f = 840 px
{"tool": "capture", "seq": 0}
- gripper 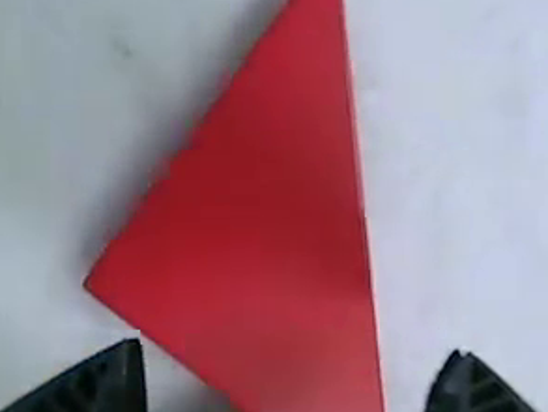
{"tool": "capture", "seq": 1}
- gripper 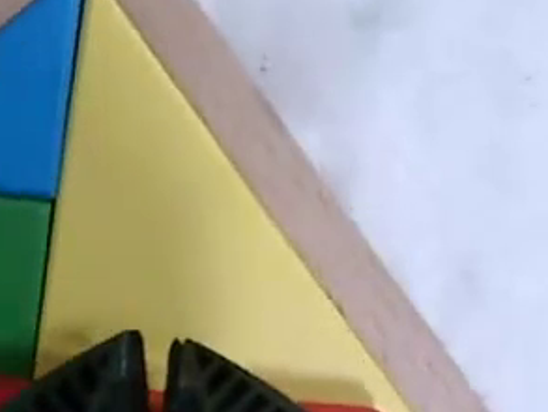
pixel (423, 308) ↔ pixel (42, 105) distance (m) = 0.07
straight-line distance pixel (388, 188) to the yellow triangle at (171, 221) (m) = 0.04
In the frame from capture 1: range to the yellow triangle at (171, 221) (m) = 0.13
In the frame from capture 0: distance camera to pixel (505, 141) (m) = 0.15
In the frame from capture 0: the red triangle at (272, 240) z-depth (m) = 0.15
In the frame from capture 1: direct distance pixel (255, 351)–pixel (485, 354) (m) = 0.04
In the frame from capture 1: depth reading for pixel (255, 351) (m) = 0.13
